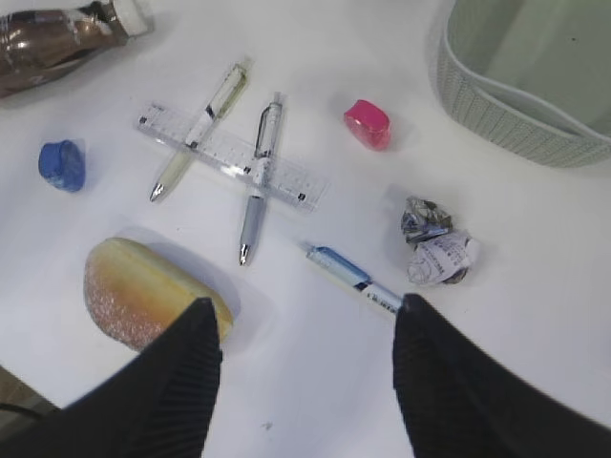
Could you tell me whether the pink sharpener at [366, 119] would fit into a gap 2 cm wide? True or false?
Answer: False
